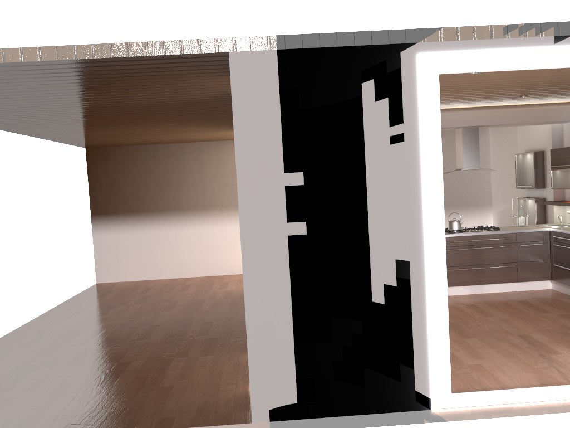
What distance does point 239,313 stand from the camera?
6.87m

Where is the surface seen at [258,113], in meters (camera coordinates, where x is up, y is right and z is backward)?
(0.72, -0.19, -3.53)

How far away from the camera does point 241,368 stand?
478 centimetres

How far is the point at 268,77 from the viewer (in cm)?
351

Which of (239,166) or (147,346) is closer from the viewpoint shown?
(239,166)

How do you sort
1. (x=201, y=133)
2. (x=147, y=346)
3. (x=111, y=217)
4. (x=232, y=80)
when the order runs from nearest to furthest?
(x=232, y=80) < (x=147, y=346) < (x=201, y=133) < (x=111, y=217)

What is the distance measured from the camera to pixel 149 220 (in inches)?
389

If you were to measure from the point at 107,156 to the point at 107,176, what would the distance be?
407 millimetres

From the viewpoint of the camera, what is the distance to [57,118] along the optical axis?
599cm

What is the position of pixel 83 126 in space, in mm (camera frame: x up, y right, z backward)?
(1197, -2772, -6780)

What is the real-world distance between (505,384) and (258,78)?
3.15 m

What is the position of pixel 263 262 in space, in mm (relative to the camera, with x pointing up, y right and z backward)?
(-354, -156, -3586)

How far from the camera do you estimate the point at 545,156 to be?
25.7 ft

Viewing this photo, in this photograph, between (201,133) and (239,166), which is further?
(201,133)

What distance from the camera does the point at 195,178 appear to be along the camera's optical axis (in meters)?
9.87

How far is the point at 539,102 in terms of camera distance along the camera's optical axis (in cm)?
703

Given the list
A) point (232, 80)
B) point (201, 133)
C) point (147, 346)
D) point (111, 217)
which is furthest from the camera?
point (111, 217)

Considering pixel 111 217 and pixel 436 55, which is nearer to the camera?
pixel 436 55

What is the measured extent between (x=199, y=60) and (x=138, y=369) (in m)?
3.06

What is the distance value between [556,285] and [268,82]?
5.74 m

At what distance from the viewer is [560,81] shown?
544 cm

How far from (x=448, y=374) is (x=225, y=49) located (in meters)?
2.90

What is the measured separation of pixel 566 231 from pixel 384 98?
179 inches
